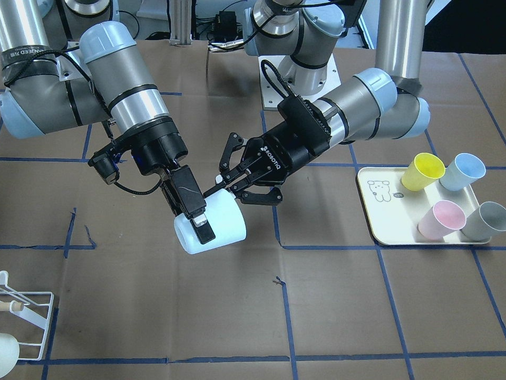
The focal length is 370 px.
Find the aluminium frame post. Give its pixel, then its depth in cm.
(181, 10), 109.3 cm
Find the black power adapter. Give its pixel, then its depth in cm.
(227, 27), 221.0 cm
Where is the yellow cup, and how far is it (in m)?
(425, 169), 0.935 m
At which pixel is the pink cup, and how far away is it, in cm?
(446, 217), 87.9 cm
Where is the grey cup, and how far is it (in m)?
(489, 219), 0.882 m
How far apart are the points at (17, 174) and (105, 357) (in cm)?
50.8
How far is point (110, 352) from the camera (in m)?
0.737
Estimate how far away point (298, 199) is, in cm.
93.8
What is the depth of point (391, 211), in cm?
92.4
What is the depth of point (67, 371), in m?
0.714
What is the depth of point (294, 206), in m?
0.922
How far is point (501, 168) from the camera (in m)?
1.016
